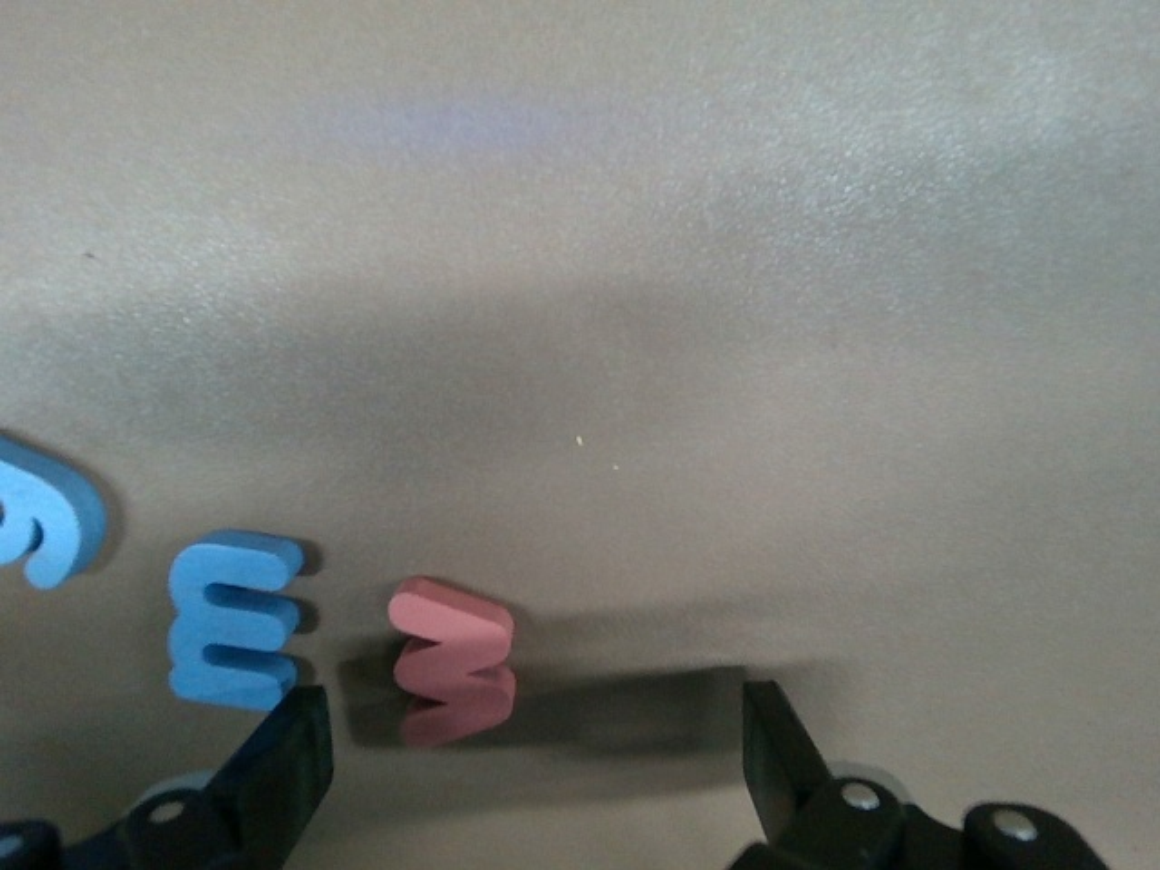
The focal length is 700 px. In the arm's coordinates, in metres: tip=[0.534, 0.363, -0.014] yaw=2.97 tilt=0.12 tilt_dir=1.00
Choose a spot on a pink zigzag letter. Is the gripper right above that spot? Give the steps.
Pink zigzag letter: pixel (452, 657)
Spot straight below the gripper: (537, 693)
Offset right in the image ≈ -0.015 m
Offset up in the image ≈ 0.019 m
Image right, in the arm's axes = (cos(yaw), sin(yaw)) = (cos(2.97), sin(2.97)) = (-0.985, 0.171)
Image up, in the arm's axes = (-sin(yaw), cos(yaw)) = (-0.171, -0.985)
Move = offset right · image right + offset up · image up = -0.015 · (-0.985, 0.171) + 0.019 · (-0.171, -0.985) = (0.012, -0.021) m
Target = tip + move = (0.534, 0.363) + (0.012, -0.021) = (0.546, 0.342) m
Length of the move = √(0.012² + (-0.021)²) = 0.024 m
Lined up (within 0.02 m)? 0.024 ≥ 0.02, so no
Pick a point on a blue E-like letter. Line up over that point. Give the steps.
Blue E-like letter: pixel (232, 617)
Spot straight below the gripper: (537, 693)
Offset right in the image ≈ -0.060 m
Offset up in the image ≈ 0.028 m
Image right, in the arm's axes = (cos(yaw), sin(yaw)) = (cos(2.97), sin(2.97)) = (-0.985, 0.171)
Image up, in the arm's axes = (-sin(yaw), cos(yaw)) = (-0.171, -0.985)
Move = offset right · image right + offset up · image up = -0.060 · (-0.985, 0.171) + 0.028 · (-0.171, -0.985) = (0.054, -0.038) m
Target = tip + move = (0.534, 0.363) + (0.054, -0.038) = (0.588, 0.325) m
Length of the move = √(0.054² + (-0.038)²) = 0.066 m
Lined up before the move (within 0.02 m)? 0.066 ≥ 0.02, so no
